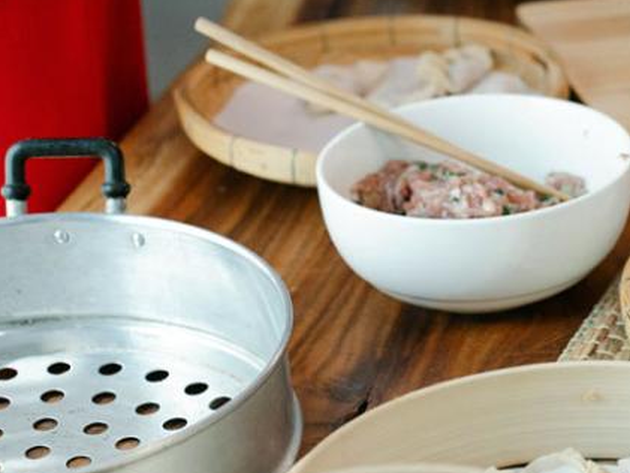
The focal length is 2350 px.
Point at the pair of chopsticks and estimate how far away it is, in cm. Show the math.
Position in the image: (341, 101)
Opposite edges: (198, 29), (563, 199)
Apparent span = sqrt((563 - 198)^2 + (199 - 29)^2) = 403 px
True span: about 23.9 cm
Depth = focal length * true span / apparent span = 2350 * 23.9 / 403 = 139.4 cm
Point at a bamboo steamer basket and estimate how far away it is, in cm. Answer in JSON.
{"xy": [587, 424], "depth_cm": 114.7}
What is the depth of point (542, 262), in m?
1.304
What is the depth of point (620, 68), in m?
1.695
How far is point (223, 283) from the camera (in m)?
1.211
